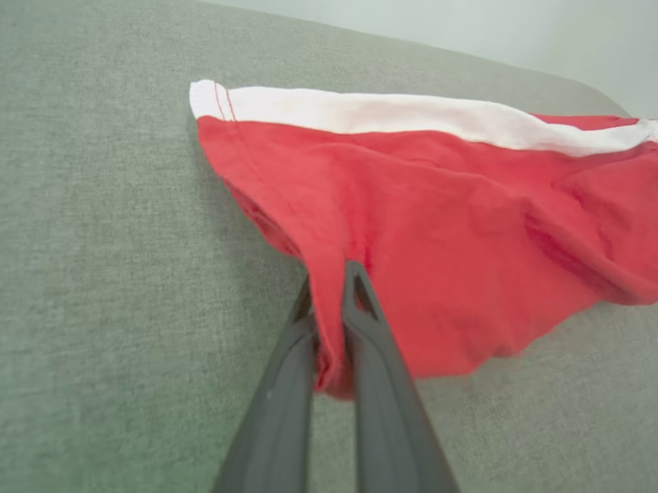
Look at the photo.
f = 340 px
the spot at (115, 31) vs the garment at (476, 225) closest = The garment at (476, 225).
the spot at (657, 246) depth from viewpoint = 20.2 centimeters.
the spot at (642, 57) depth (from camera) = 69.1 centimeters.
nearer item, the spot at (474, 309) vs the spot at (88, 394) = The spot at (88, 394).
camera proximity the spot at (186, 298) vs the spot at (468, 131) = The spot at (186, 298).
